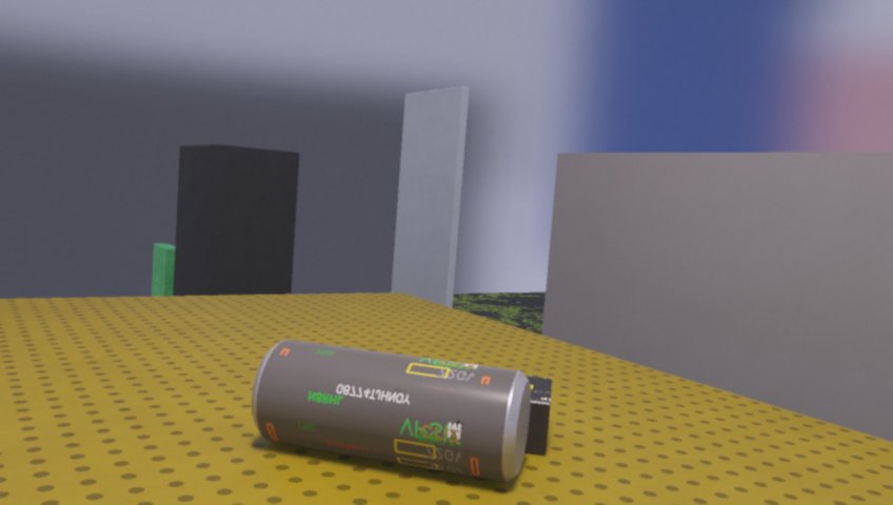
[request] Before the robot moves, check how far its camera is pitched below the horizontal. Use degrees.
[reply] 5
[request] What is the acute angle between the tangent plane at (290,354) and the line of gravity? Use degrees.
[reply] 61
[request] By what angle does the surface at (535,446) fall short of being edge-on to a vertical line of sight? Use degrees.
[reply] 0
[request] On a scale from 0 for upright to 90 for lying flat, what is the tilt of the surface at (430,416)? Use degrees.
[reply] 14
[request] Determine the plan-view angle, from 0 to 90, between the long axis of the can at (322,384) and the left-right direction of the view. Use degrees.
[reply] 15
